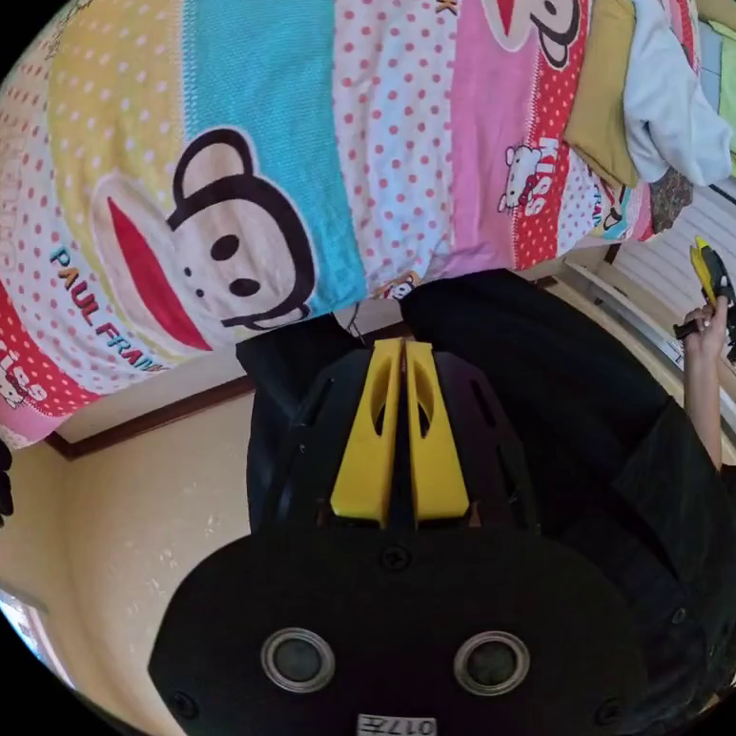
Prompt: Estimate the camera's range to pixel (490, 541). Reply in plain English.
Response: Approximately 49 mm.

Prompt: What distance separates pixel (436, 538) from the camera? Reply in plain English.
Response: 52 mm from the camera.

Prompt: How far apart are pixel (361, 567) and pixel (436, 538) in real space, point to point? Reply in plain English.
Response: roughly 17 mm

